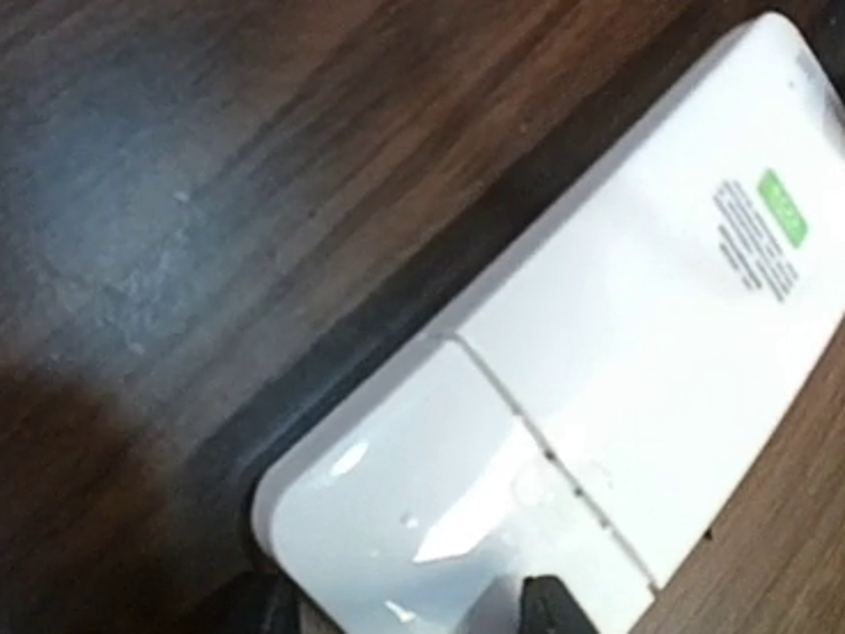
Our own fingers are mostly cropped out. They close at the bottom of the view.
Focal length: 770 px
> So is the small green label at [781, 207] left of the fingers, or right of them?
right
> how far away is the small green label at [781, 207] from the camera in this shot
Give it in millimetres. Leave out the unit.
130
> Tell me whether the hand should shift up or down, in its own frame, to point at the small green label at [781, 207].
up
